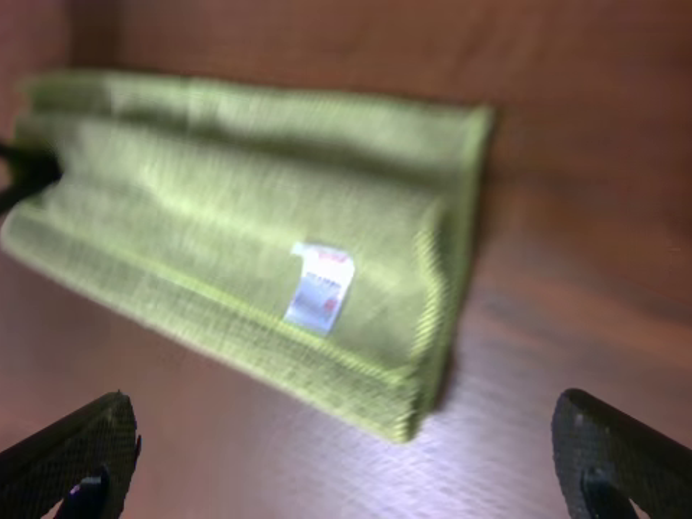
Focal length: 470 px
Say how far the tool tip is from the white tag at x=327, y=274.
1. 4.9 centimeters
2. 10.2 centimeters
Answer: 2.
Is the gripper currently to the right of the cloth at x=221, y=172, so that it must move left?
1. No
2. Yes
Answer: 2.
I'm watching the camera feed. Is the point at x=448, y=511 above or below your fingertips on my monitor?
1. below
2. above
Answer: 1.
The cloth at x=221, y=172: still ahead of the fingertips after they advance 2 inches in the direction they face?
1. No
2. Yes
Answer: 2.
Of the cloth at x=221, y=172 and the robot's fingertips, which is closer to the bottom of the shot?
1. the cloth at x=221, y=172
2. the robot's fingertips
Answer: 2.
